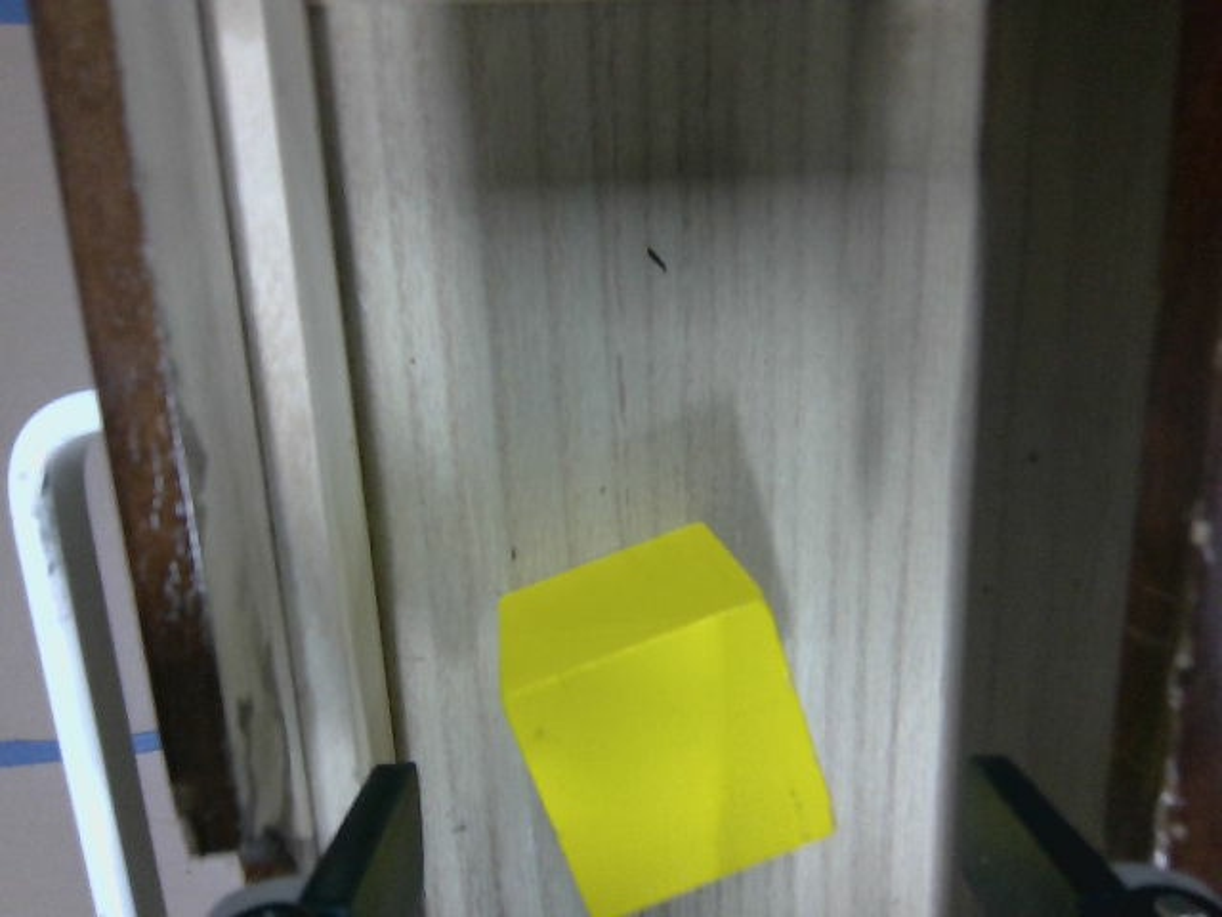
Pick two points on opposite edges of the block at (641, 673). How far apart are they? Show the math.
Real span ≈ 6.6 cm
Endpoints: (598, 561), (722, 878)
Span in pixels = √((722 - 598)² + (878 - 561)²) = 340 px
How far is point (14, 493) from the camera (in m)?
0.15
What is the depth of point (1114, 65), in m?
0.19
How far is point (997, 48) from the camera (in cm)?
18.4
